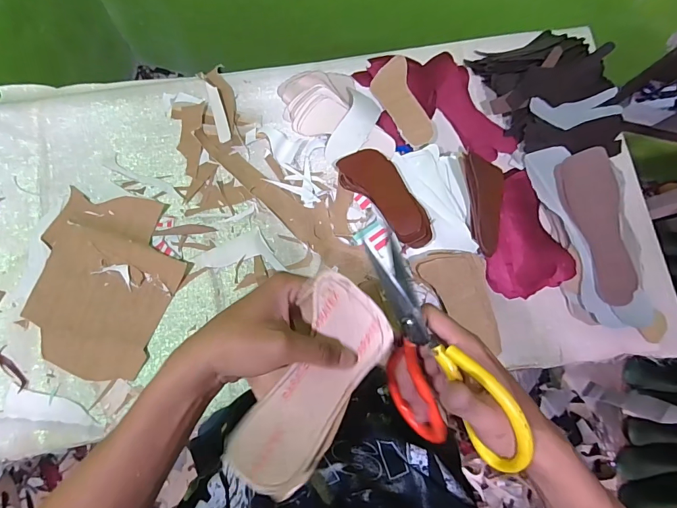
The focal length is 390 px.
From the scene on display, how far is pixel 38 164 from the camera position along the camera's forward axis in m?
0.64

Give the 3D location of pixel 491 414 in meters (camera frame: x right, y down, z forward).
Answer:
(0.103, 0.110, 0.281)

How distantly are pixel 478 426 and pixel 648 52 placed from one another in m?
1.19

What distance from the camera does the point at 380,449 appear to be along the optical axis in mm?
379

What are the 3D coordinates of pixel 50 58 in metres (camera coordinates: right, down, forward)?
(-0.800, -0.543, 1.009)

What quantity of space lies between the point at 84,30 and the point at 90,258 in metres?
0.93

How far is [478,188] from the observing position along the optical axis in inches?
27.38

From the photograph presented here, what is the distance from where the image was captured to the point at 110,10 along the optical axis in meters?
1.23

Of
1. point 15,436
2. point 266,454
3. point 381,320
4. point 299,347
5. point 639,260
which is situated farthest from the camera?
point 639,260

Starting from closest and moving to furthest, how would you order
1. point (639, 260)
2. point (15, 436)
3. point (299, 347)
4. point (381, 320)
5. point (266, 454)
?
point (266, 454) < point (299, 347) < point (381, 320) < point (15, 436) < point (639, 260)

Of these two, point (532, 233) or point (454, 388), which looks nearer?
point (454, 388)

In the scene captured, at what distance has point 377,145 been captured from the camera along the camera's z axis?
27.52 inches

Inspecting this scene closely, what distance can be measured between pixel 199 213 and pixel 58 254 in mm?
247

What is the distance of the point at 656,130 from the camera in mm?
1352

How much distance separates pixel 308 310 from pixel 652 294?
0.69m

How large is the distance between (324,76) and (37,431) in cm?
76.6

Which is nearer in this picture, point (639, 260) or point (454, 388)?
point (454, 388)

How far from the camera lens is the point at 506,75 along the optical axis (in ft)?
2.35

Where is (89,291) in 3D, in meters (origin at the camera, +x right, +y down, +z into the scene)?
(-0.416, 0.062, 0.610)

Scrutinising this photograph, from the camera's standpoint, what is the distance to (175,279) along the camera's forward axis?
0.63 m

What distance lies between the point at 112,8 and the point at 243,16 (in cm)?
47.3

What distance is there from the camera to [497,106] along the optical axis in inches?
28.01
